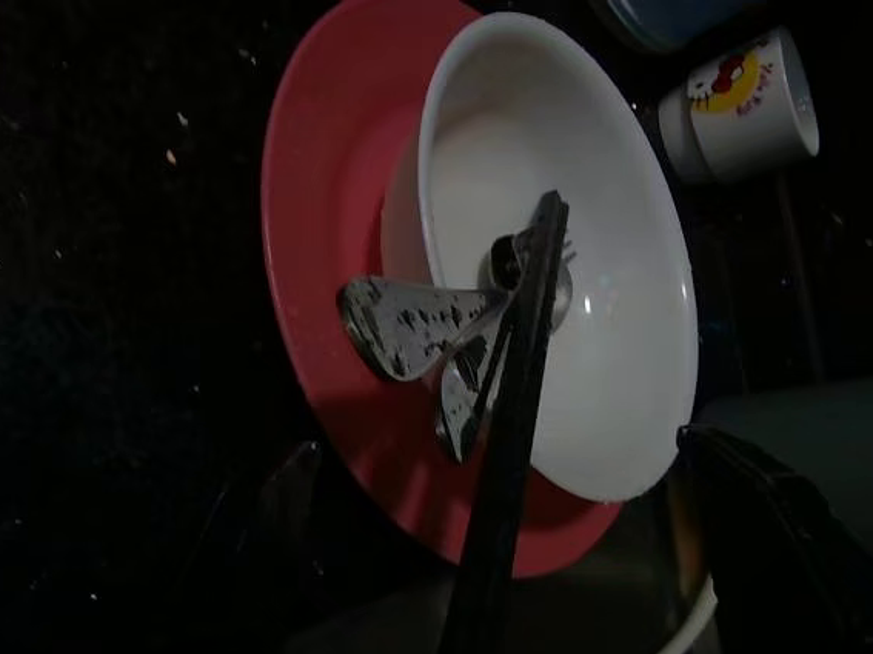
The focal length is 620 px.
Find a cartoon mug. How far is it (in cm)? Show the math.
Pixel: (739, 106)
Edges: (719, 58), (753, 174)
Span in pixels = sqrt((753 - 719)^2 + (174 - 58)^2) = 121 px
Actual span: about 8.0 cm
Depth = focal length * actual span / span in pixels = 620 * 8.0 / 121 = 41.0 cm
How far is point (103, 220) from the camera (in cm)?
16.0
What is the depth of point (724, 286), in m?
0.461
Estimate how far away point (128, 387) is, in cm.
15.8
